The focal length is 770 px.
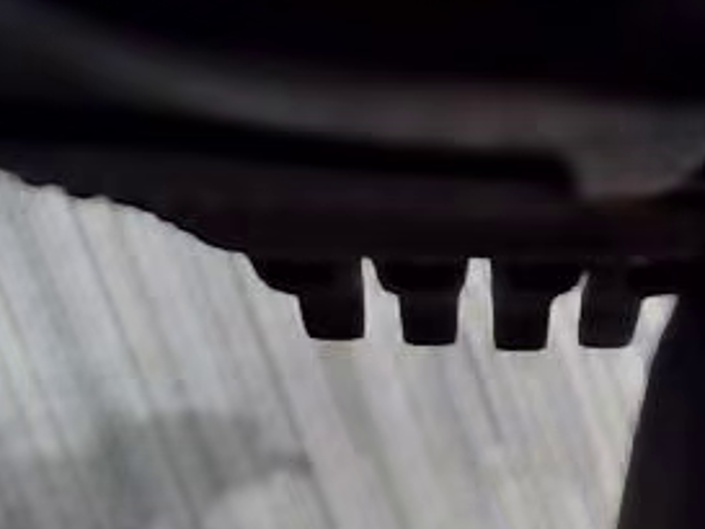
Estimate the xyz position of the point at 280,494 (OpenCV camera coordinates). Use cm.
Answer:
(-5.8, 18.5, 61.8)

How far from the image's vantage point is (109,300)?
595 millimetres

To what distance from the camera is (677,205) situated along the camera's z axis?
0.06 meters

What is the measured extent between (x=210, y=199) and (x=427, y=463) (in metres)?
0.63

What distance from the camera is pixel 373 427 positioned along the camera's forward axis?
657 mm

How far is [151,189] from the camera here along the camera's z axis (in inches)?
2.74

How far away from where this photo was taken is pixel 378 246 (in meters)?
0.08

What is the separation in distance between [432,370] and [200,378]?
0.657 ft

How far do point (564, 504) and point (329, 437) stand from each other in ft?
0.82

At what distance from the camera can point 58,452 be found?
22.37 inches

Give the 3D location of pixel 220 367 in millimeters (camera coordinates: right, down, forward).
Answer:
(-100, 82, 617)

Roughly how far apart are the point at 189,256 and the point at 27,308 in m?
0.11

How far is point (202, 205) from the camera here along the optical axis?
7.2 centimetres

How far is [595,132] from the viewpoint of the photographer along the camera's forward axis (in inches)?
2.11

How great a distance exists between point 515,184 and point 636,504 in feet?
0.10

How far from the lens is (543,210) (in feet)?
0.21

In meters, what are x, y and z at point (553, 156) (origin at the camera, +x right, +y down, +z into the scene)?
(0.015, -0.008, 0.056)

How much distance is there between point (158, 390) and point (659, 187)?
575 mm
